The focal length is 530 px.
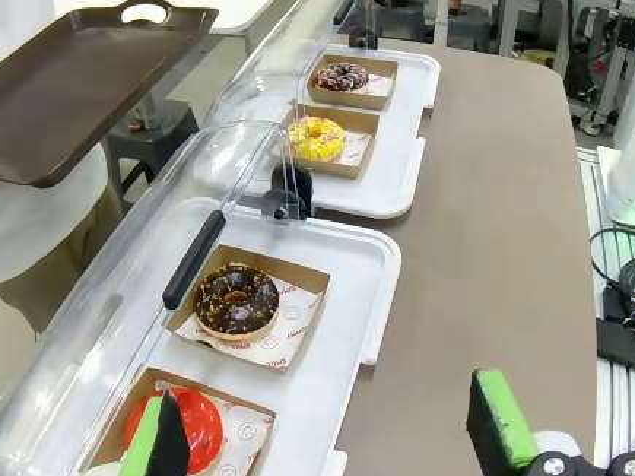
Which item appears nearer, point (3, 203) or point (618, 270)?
point (3, 203)

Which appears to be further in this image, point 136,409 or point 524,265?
point 524,265

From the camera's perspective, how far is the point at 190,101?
255.6 cm

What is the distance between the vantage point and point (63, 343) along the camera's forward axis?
0.37m

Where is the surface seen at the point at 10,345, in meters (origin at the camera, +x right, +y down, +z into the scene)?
(-1.031, 0.366, 1.554)

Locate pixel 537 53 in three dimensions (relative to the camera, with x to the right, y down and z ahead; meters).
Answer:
(1.161, -0.955, 2.487)

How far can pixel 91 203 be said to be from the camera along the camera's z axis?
2.852ft

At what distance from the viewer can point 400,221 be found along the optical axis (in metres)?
0.69

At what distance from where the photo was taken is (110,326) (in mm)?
370

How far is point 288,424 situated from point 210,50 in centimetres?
284.2

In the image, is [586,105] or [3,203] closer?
[3,203]

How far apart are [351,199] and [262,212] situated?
12.3 cm

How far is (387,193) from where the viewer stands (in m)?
0.71

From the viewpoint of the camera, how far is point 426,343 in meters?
0.56

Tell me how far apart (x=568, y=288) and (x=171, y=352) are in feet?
1.57

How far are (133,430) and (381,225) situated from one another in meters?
0.39

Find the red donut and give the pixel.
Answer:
[190, 424]

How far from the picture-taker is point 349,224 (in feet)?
2.23
